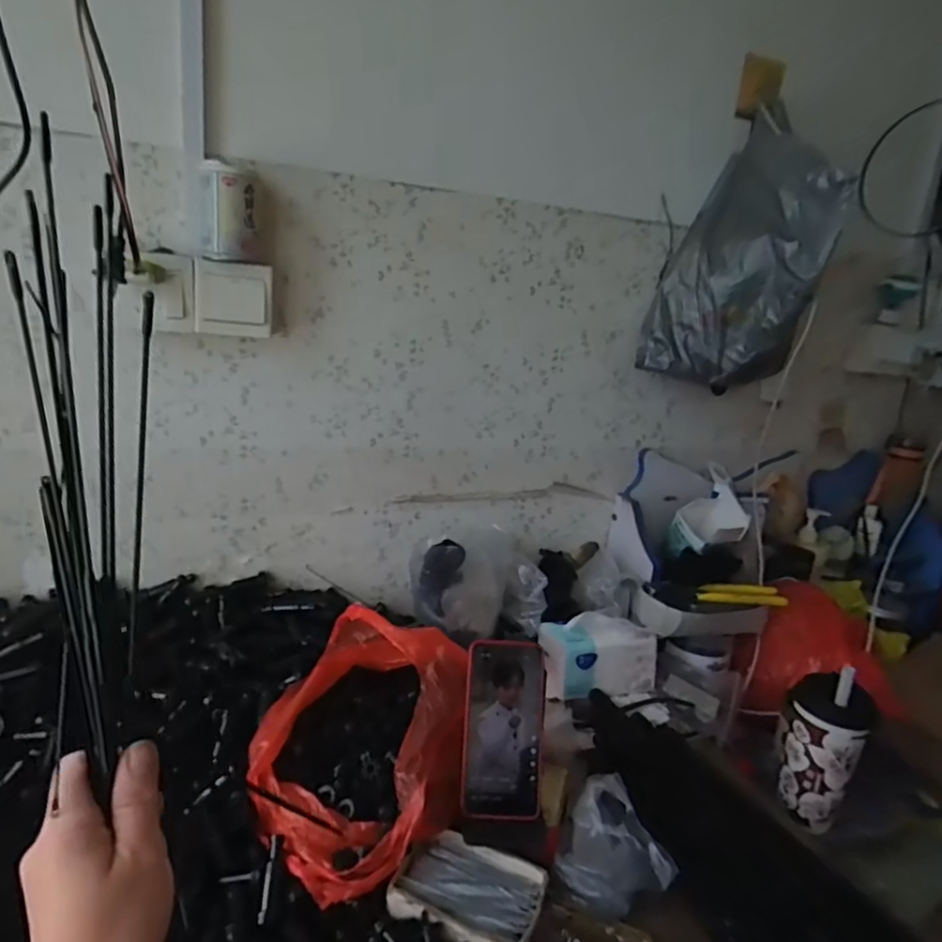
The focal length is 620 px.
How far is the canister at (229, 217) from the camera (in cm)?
71.8
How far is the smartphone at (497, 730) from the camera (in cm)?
61.7
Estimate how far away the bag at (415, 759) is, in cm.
63.7
